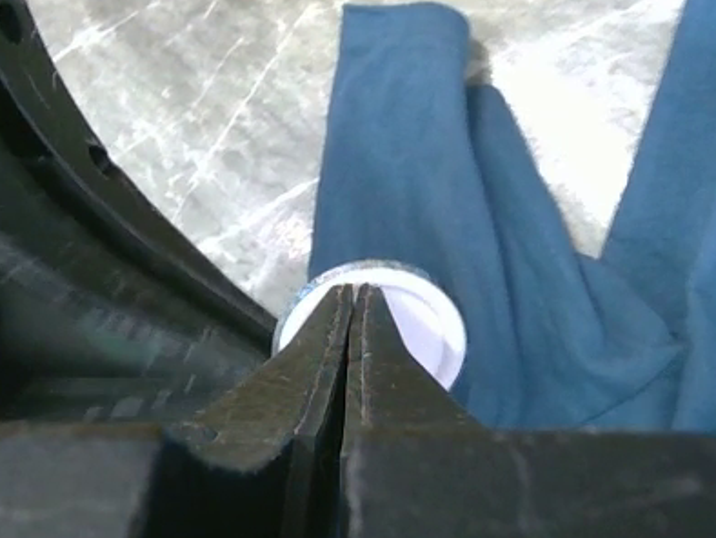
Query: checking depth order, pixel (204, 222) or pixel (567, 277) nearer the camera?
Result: Pixel (567, 277).
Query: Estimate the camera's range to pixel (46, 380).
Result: 14.7 cm or so.
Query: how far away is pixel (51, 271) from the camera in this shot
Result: Pixel (51, 271) sits about 12.5 cm away.
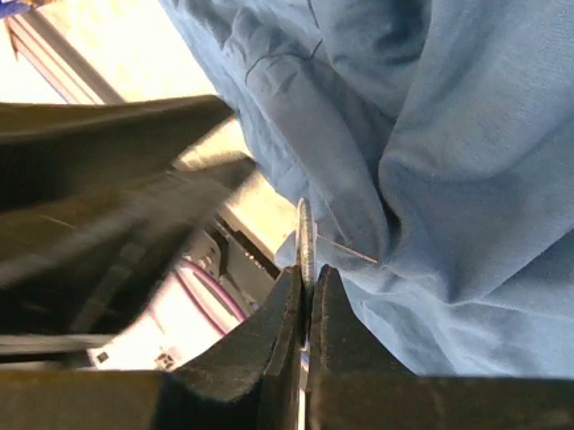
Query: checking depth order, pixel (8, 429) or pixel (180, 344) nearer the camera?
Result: Pixel (8, 429).
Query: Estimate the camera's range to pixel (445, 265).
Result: 17.5 cm or so.
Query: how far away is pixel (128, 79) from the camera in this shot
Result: Pixel (128, 79) sits about 45.0 cm away.
